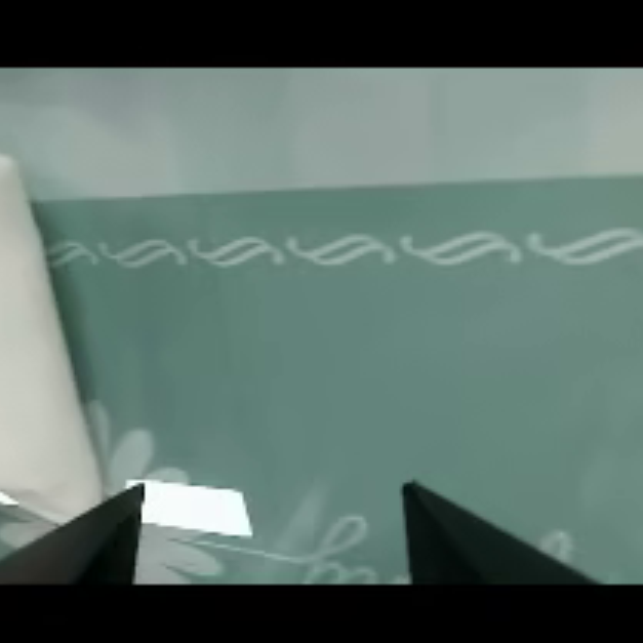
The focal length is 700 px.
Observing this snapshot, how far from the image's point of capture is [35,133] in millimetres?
239

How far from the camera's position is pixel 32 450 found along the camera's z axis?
26.5 cm

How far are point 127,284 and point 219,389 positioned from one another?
50 mm

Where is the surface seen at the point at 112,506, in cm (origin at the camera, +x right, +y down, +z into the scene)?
(-5.1, 4.5, 16.8)

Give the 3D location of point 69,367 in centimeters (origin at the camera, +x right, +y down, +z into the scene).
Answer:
(-9.7, 1.8, 26.5)

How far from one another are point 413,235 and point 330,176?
3.0cm

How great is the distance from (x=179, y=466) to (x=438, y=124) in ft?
0.506

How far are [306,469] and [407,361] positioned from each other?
0.186 feet

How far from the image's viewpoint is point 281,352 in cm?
23.6

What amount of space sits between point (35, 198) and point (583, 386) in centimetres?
19.1

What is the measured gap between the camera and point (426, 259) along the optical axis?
212 millimetres

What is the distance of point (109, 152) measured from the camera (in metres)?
0.233

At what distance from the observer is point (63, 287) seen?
25.7cm

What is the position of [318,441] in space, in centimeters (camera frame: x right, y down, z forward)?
(-0.1, 4.1, 24.2)

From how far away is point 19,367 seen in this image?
0.253 meters

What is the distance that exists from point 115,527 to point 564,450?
133mm

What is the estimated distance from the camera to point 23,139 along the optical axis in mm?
241

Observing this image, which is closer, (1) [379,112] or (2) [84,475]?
(1) [379,112]

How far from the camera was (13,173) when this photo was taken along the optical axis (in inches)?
9.52

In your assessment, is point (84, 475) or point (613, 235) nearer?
point (613, 235)

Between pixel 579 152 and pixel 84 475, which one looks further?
pixel 84 475
